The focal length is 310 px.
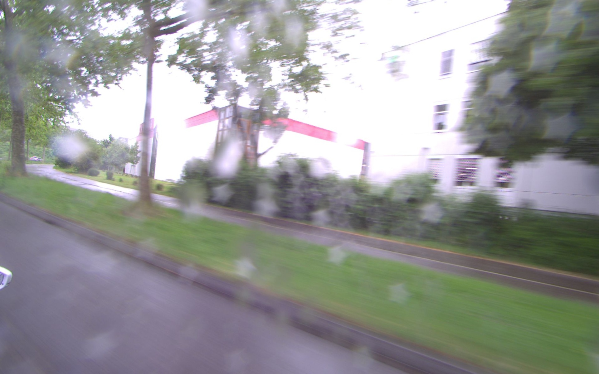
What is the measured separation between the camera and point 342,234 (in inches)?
456

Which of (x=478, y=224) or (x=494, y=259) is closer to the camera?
(x=494, y=259)

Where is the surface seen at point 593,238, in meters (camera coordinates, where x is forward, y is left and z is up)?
(9.01, -8.58, -1.22)

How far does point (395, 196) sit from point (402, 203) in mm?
1030

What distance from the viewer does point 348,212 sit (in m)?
13.0

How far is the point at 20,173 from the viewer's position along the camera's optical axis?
59.2 feet

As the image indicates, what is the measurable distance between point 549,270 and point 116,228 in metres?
11.6

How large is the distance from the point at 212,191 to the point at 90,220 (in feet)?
32.5

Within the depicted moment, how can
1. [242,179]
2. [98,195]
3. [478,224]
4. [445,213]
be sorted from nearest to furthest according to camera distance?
1. [478,224]
2. [445,213]
3. [98,195]
4. [242,179]

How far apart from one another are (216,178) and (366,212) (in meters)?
8.73

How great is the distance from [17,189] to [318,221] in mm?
11946

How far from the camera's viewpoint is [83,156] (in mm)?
34007

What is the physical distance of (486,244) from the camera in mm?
10361

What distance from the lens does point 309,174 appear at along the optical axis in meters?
14.0

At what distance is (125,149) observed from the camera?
51.1 meters

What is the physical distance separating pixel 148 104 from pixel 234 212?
6.85m

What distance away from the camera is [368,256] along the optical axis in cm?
731

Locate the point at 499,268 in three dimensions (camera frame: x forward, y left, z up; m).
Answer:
(8.38, -5.40, -1.93)

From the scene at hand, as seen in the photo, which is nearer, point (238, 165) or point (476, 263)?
point (476, 263)

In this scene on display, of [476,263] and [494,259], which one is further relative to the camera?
[494,259]

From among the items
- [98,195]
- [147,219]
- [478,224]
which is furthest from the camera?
[98,195]

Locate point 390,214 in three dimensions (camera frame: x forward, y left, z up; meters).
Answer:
(12.85, -3.74, -0.76)

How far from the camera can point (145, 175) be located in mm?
9087
